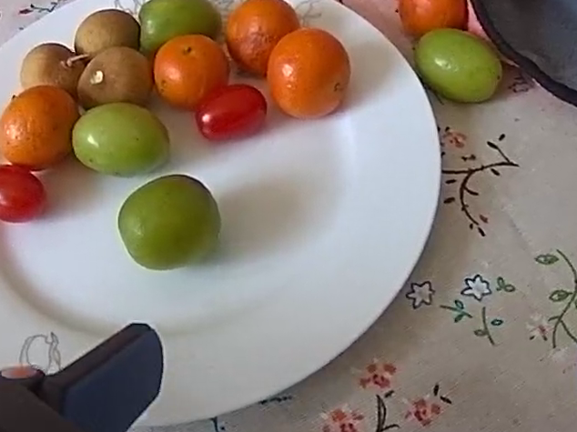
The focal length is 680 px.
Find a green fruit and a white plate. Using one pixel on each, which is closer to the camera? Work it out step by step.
Green fruit: at (170, 216), depth ≈ 20.4 cm
White plate: at (327, 207), depth ≈ 23.8 cm
Compare the depths: 20.4 < 23.8
Closer to the camera: green fruit
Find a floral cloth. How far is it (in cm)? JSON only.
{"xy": [574, 220], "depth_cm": 24.0}
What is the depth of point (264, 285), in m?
0.219
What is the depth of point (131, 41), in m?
0.263
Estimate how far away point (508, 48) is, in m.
0.266
